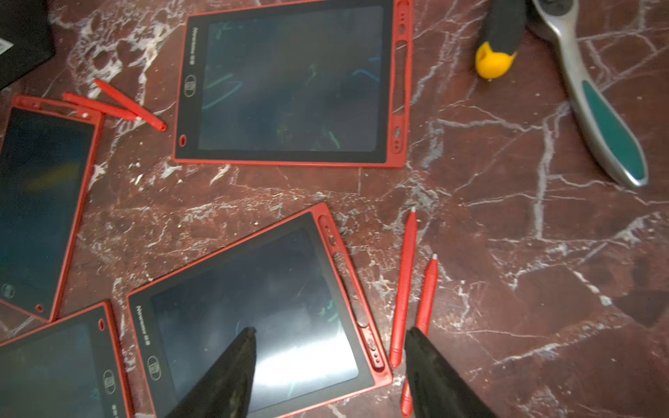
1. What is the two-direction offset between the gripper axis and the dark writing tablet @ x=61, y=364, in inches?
11 in left, then 6 in down
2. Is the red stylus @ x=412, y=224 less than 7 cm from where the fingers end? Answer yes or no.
No
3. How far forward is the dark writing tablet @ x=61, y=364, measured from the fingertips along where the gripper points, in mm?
87 mm
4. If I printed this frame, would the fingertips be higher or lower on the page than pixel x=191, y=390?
Higher
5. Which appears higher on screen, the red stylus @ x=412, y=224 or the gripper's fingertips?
The red stylus @ x=412, y=224
